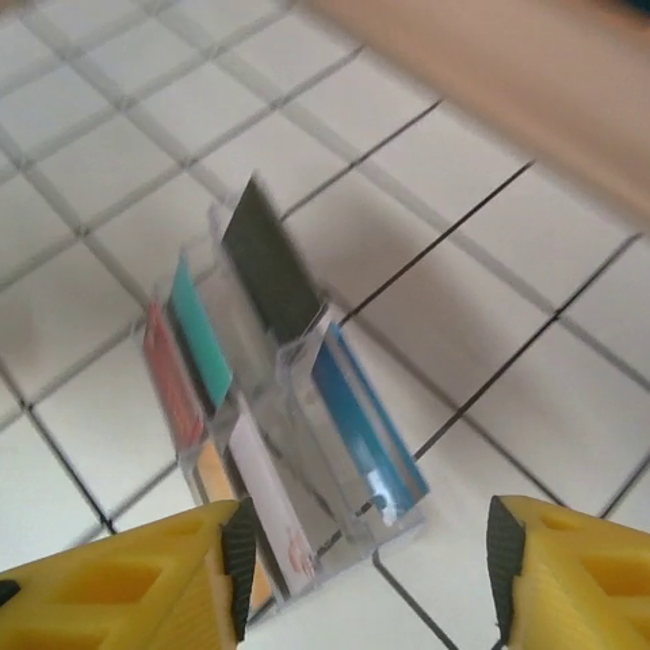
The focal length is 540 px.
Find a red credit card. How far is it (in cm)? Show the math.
Location: (165, 369)
Edges: (148, 309), (192, 445)
Size in the image = sqrt((192 - 148)^2 + (445 - 309)^2) = 143 px
Actual size: about 8.8 cm
Depth = focal length * actual size / size in the image = 540 * 8.8 / 143 = 33.2 cm
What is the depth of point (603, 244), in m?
0.394
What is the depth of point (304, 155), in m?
0.441
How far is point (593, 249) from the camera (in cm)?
39.1
